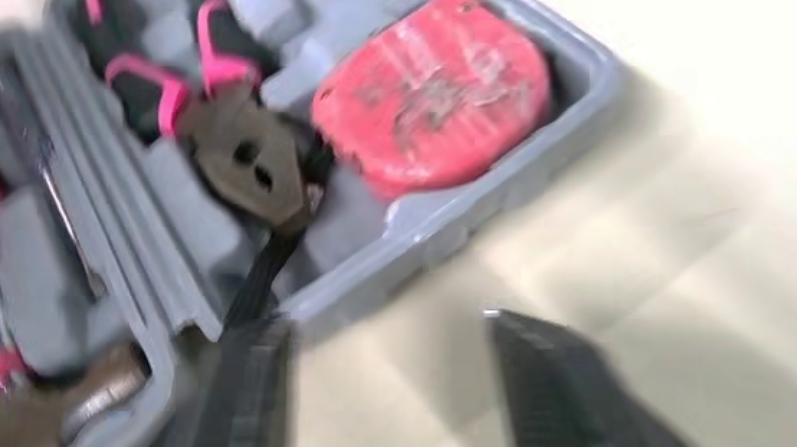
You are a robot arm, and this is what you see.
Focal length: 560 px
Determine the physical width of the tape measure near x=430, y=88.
Looks like 0.054 m.
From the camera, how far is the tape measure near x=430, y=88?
I'd say 0.144 m.
